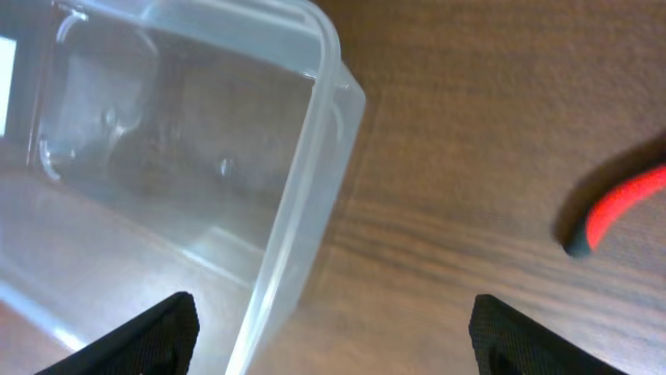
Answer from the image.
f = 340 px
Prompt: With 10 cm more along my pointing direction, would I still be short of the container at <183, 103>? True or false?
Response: true

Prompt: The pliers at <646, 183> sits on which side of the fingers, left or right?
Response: To line up with the pliers at <646, 183>, the gripper must shift right.

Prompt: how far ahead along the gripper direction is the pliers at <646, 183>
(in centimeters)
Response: The gripper's remaining advance to be level with the pliers at <646, 183> is 7.8 cm.

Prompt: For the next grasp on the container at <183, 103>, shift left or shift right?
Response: The container at <183, 103> is positioned to the gripper's left.

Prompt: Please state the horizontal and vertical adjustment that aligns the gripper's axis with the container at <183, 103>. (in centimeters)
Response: To center the container at <183, 103> on the tool axis, the gripper moves 11.5 cm to the left and 2.1 cm up.

